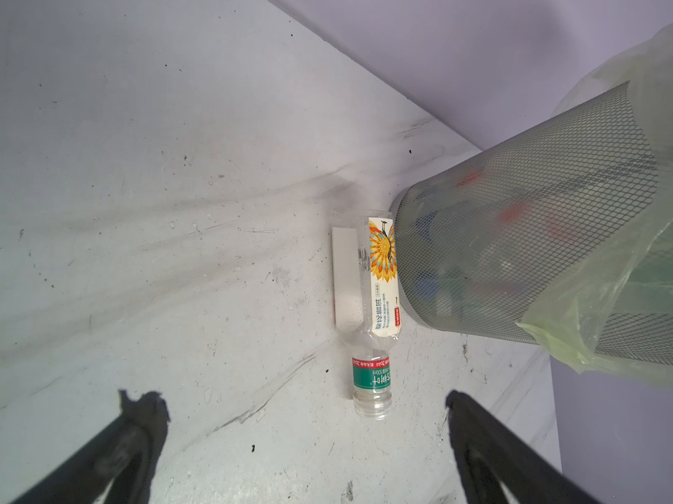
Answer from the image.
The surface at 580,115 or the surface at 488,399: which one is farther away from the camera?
The surface at 488,399.
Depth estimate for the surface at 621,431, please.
64.7 centimeters.
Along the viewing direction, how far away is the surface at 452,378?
45.8 centimeters.
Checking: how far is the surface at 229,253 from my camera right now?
26.7 centimeters.
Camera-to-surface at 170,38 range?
25.7 centimeters.
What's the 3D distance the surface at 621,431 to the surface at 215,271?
86.1 centimeters.
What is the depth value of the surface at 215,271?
25.6 centimeters.
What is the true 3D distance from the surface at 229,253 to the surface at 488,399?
49.5 centimeters.
